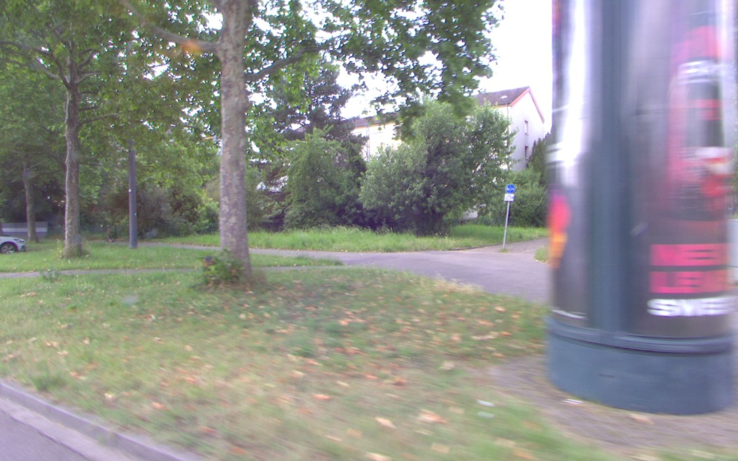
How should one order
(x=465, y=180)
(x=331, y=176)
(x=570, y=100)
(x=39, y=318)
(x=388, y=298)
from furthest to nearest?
(x=331, y=176) → (x=465, y=180) → (x=388, y=298) → (x=39, y=318) → (x=570, y=100)

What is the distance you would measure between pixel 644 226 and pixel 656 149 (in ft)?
1.88

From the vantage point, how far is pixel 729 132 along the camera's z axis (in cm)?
371

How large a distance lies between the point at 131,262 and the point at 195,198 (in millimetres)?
23030

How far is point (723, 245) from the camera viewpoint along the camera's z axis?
3754 mm

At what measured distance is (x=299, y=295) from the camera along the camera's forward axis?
8753mm

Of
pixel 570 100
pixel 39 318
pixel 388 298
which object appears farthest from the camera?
pixel 388 298

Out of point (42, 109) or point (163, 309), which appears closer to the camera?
point (163, 309)

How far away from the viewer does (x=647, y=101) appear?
3667mm

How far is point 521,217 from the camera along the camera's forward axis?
39229mm

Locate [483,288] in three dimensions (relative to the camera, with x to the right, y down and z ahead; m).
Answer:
(2.37, 1.16, 10.01)

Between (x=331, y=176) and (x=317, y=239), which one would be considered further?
(x=331, y=176)

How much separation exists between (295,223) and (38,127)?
1444cm

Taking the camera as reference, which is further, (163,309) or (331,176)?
(331,176)

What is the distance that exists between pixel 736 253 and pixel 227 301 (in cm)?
691

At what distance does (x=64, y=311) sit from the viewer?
750 cm

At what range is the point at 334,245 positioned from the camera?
72.5ft

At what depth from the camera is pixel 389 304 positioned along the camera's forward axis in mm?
8120

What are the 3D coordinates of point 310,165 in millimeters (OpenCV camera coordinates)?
(-3859, -4108, 31957)

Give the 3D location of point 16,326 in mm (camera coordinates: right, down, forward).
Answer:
(-4748, 1243, 6580)

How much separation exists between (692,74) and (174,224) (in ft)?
114

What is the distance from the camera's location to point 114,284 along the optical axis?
10.4 m

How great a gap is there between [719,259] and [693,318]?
49 centimetres
